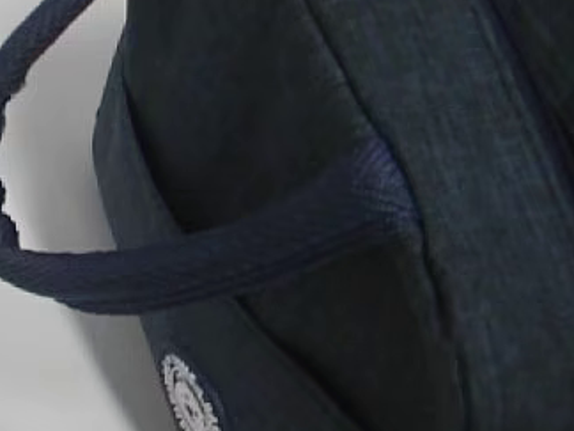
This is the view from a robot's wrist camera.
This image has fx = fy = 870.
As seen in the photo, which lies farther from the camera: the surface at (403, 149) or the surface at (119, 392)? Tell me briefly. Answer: The surface at (119, 392) is the farther one.
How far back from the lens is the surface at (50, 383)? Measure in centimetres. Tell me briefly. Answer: About 33.2 cm.
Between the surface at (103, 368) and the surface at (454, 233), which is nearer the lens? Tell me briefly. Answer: Closer: the surface at (454, 233)
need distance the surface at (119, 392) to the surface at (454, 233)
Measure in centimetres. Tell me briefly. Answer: Around 19.4 cm.
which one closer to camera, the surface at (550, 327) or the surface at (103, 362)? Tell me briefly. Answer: Closer: the surface at (550, 327)
